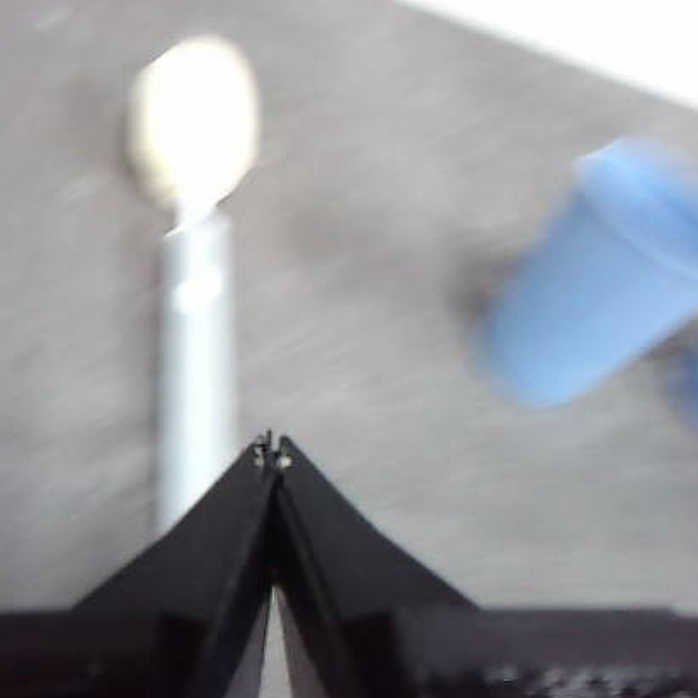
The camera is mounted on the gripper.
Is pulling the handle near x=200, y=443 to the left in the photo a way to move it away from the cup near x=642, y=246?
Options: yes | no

yes

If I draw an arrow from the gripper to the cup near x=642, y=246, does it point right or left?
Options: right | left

right

